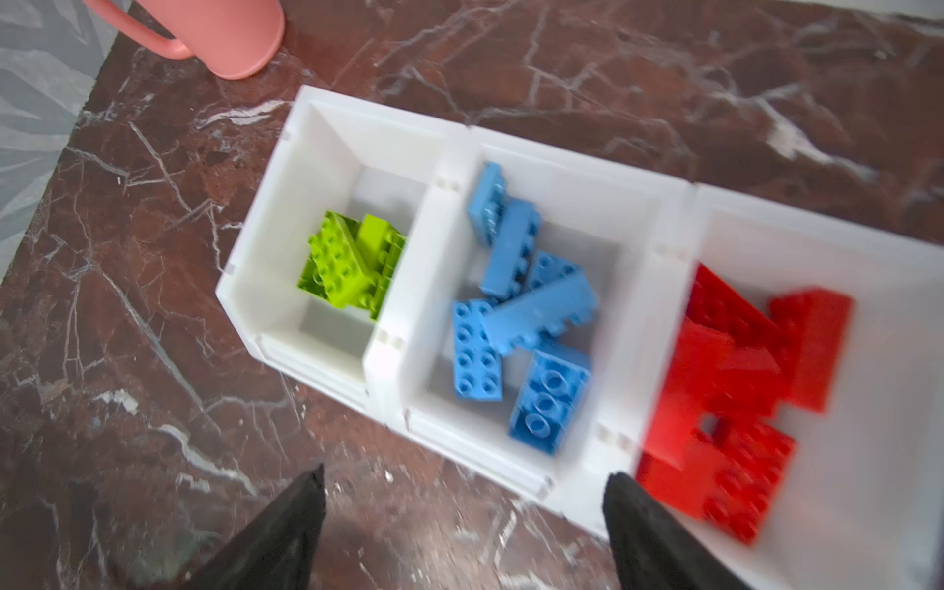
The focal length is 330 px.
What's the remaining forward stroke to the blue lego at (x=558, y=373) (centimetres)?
about 9.2 cm
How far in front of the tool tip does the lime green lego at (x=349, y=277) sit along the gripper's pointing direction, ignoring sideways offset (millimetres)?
about 146 mm
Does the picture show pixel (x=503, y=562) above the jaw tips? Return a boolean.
false
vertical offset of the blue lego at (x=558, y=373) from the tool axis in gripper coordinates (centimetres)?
down: 3.7 cm
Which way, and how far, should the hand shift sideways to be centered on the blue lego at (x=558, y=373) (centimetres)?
right: 6.0 cm
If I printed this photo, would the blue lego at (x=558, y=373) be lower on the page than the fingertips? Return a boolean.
false
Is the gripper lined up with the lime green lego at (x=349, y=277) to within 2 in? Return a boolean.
false
